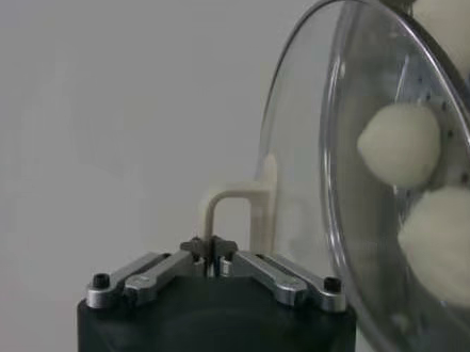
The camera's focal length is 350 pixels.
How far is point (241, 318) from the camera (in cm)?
13.7
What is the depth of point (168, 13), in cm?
50.7
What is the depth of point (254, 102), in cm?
51.2
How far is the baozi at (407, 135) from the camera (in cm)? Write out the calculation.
Physical span ≈ 7.0 cm
Edge pixels: (379, 178), (427, 107)
Span in the image = √((427 - 379)² + (178 - 107)²) = 86 px
Distance = focal length · physical span / span in the image = 350 · 7.0 / 86 = 28.5 cm
